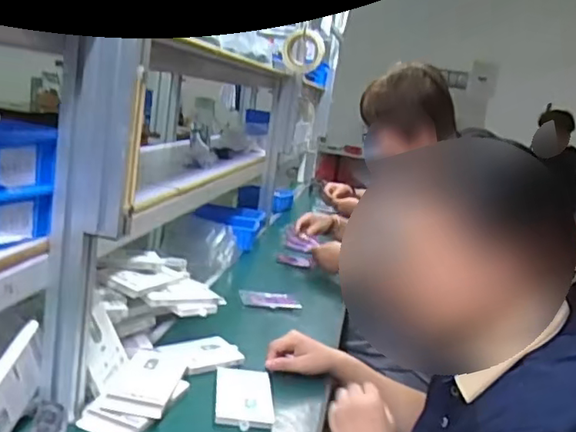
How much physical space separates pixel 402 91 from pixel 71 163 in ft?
2.91

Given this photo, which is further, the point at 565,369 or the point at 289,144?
the point at 289,144

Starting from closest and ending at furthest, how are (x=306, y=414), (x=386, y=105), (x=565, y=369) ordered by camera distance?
1. (x=565, y=369)
2. (x=306, y=414)
3. (x=386, y=105)

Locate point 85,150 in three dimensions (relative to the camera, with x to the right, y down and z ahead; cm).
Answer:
(-22.2, -7.2, 64.3)

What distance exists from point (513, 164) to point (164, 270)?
0.56 m

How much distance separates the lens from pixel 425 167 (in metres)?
0.78

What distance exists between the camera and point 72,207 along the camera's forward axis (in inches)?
25.77

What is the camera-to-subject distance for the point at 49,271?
2.191 ft

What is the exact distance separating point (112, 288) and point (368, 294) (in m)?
0.38

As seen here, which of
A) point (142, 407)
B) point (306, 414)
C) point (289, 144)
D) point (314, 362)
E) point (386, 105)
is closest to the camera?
point (142, 407)

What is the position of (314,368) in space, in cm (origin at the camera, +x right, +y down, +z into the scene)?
(4.1, 23.6, 91.0)

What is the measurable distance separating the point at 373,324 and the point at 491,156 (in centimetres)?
30.2

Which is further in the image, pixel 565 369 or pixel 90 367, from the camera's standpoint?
pixel 90 367

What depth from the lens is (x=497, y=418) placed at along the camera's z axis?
603 mm

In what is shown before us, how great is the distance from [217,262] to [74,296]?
684mm

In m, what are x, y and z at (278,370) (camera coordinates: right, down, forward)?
(-0.014, 0.240, 0.912)

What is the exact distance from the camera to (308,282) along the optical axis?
4.871 feet

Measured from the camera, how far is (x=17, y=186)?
61.1cm

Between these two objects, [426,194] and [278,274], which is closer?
[426,194]

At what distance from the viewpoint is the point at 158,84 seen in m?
1.84

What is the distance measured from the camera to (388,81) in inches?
53.74

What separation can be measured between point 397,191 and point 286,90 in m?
1.05

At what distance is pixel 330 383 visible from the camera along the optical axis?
91.7cm
